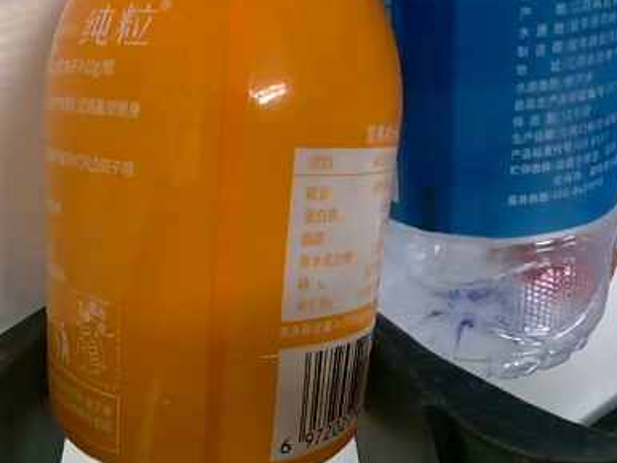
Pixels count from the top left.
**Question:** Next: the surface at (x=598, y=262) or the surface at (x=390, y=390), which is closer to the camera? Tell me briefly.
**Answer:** The closer one is the surface at (x=390, y=390).

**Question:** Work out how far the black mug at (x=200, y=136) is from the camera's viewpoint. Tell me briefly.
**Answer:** This image doesn't seem to have a black mug in it.

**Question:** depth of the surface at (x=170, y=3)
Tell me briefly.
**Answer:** Roughly 86 millimeters.

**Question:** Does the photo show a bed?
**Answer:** no

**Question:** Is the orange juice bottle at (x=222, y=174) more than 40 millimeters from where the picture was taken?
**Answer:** yes

